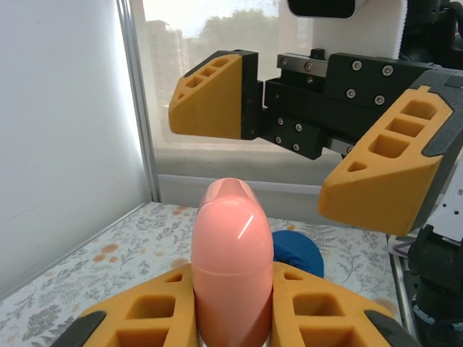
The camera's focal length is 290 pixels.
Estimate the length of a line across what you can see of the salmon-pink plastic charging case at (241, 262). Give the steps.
True span ≈ 2.0 cm
Edge pixels: (192, 262), (272, 262)
Span in the image = 272 - 192 = 80 px
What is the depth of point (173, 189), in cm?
104.4
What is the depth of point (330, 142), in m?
0.185
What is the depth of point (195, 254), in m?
0.069
